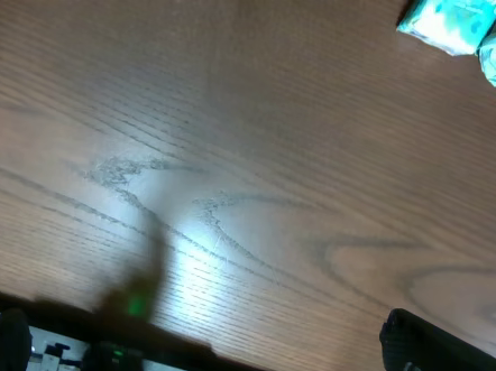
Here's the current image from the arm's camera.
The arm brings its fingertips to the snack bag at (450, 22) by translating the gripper 167 mm right, 74 mm up and 200 mm forward.
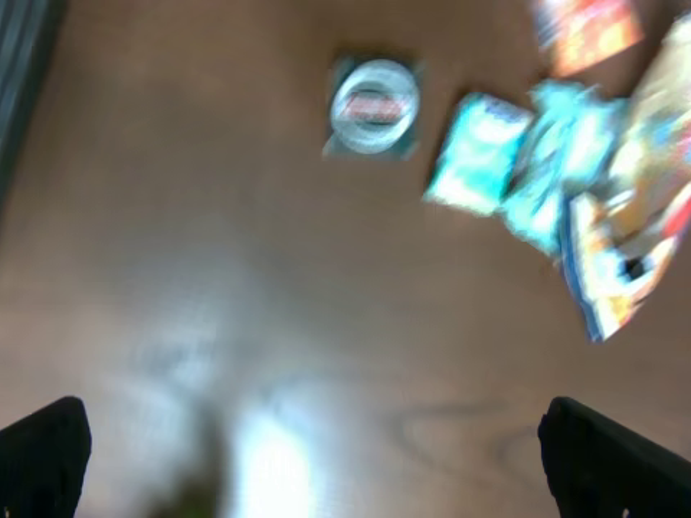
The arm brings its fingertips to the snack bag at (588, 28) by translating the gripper 208 mm right, 76 mm up and 321 mm forward.
